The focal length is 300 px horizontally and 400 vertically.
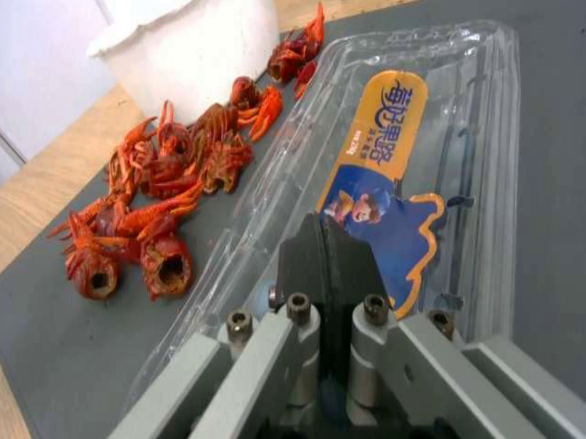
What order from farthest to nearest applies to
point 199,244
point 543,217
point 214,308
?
1. point 199,244
2. point 214,308
3. point 543,217

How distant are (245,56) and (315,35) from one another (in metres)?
0.077

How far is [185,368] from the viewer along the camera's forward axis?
0.072 metres

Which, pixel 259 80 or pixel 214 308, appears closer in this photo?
pixel 214 308

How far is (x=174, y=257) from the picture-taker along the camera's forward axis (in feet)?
0.576

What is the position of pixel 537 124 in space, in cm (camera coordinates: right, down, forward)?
(13.0, -3.8, 15.8)

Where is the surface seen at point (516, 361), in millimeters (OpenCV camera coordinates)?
(52, 25, 69)

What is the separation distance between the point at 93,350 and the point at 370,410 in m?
0.182

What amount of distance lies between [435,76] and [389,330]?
0.185m

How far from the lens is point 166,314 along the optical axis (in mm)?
184

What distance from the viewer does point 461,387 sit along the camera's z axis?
6.3 centimetres

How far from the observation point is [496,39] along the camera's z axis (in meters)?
0.214

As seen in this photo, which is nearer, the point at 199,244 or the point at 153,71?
the point at 199,244

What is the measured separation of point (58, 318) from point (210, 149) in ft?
0.495

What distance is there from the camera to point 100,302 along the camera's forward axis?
218 millimetres

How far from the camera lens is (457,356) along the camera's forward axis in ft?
0.228

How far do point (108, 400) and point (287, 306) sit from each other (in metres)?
0.133

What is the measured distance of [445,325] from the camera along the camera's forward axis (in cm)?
8.6

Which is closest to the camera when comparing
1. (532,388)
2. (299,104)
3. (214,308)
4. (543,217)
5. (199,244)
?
(532,388)

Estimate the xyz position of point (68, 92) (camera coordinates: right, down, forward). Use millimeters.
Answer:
(-700, -299, 933)

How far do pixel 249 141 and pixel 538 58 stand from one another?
0.680 feet

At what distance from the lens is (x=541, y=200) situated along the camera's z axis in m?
0.133

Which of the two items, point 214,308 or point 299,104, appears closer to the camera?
point 214,308
